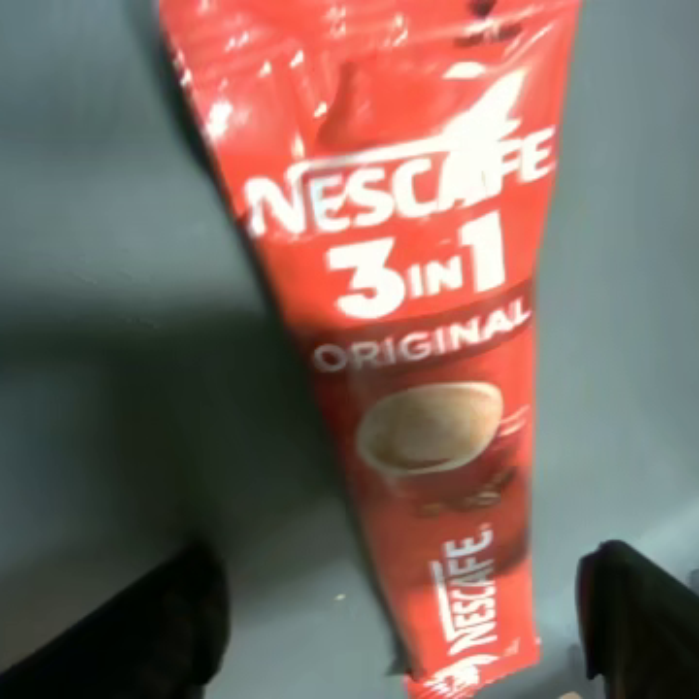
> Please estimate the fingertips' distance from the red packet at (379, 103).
I'd put it at 7 cm.
